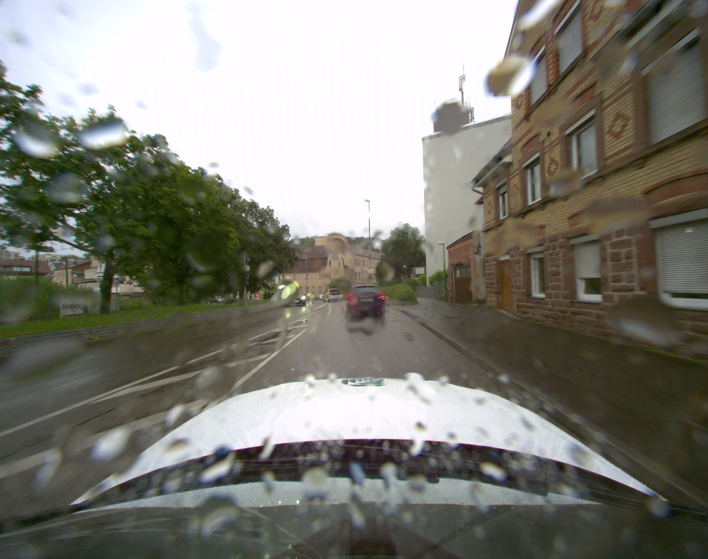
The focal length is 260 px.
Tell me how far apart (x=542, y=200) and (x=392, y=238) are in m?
54.9

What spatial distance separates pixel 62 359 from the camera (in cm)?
565

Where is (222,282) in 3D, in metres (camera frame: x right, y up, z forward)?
(-11.19, -0.36, 21.69)

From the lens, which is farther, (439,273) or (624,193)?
(439,273)

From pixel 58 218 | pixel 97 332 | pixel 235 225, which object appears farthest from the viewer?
pixel 235 225

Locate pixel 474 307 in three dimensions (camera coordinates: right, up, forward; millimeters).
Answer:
(5565, -1385, 12707)

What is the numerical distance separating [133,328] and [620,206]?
1341cm

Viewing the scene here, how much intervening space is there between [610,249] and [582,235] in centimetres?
90

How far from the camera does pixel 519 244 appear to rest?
905 centimetres

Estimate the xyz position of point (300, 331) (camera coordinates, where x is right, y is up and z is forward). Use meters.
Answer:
(-1.84, -1.67, 8.33)

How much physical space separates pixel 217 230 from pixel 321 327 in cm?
883

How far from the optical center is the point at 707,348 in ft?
13.4

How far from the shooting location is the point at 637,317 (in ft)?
16.8

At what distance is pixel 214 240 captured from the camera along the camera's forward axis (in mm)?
13712

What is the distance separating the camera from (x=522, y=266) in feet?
29.2

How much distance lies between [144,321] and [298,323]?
5197 millimetres

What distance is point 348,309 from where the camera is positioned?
11007 millimetres

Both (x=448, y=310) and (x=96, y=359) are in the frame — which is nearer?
(x=96, y=359)

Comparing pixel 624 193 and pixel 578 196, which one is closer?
pixel 624 193

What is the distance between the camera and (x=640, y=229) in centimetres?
502

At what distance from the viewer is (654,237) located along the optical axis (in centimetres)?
494

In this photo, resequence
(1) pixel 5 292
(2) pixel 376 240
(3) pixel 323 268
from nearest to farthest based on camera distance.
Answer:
(1) pixel 5 292, (2) pixel 376 240, (3) pixel 323 268

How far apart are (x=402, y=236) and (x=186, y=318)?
2161 inches
